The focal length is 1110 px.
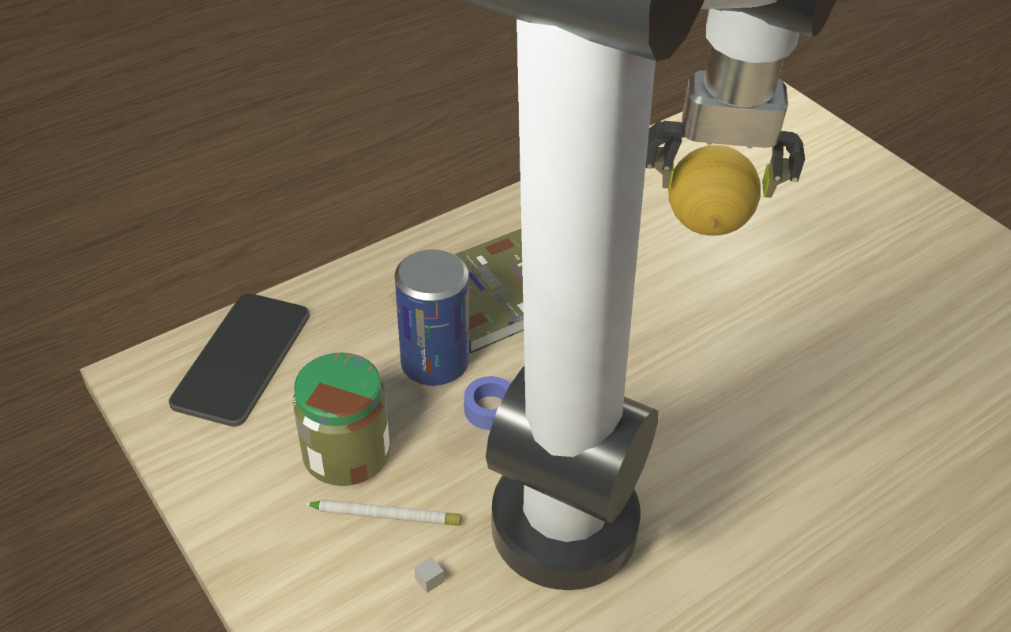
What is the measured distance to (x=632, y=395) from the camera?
1.054 m

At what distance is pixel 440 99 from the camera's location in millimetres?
2621

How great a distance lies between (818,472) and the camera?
99.4 cm

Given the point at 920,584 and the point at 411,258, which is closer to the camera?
the point at 920,584

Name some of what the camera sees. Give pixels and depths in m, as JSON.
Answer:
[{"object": "cube", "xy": [429, 574], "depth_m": 0.893}]

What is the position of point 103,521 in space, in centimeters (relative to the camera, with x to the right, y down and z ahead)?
(-64.3, 32.9, 177.6)

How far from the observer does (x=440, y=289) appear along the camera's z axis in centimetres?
97.5

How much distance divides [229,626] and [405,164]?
1667 millimetres

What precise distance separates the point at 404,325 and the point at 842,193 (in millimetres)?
567

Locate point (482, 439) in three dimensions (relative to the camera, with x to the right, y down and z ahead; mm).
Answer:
(-21, 113, 1013)

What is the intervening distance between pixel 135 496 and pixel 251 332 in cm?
85.0

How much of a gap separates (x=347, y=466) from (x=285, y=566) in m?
0.096

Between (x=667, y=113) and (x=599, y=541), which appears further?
(x=667, y=113)

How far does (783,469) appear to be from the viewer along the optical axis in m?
0.995

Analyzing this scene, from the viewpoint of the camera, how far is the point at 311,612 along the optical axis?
0.887 metres

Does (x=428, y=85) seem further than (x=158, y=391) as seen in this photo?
Yes

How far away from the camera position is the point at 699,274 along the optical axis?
1.174 m

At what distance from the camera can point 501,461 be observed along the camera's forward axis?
0.843 meters
